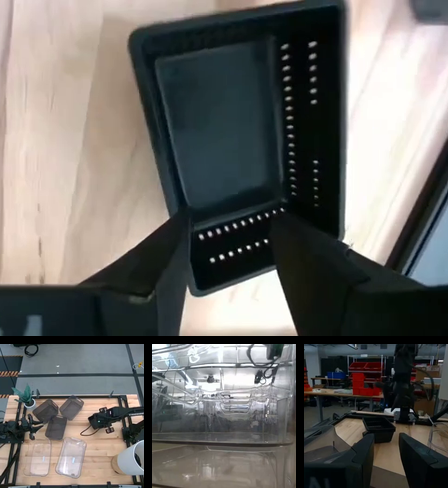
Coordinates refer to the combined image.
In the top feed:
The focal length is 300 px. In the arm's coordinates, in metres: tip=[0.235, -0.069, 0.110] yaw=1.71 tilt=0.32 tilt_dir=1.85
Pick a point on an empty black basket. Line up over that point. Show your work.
Empty black basket: at (242, 140)
Where the gripper would land: (169, 147)
Offset right in the image ≈ 0.055 m
Offset up in the image ≈ 0.002 m
Image right, in the arm's axes = (cos(yaw), sin(yaw)) = (cos(1.71), sin(1.71)) = (-0.139, 0.990)
Image up, in the arm's axes = (-sin(yaw), cos(yaw)) = (-0.990, -0.139)
Move = offset right × image right + offset up × image up = 0.055 × (-0.139, 0.990) + 0.002 × (-0.990, -0.139) = (-0.010, 0.054) m
Goal = tip + move = (0.235, -0.069) + (-0.010, 0.054) = (0.225, -0.015) m
Distance to move = √((-0.010)² + 0.054²) = 0.055 m
Lined up to begin with (within 0.02 m)? 0.055 ≥ 0.02, so no
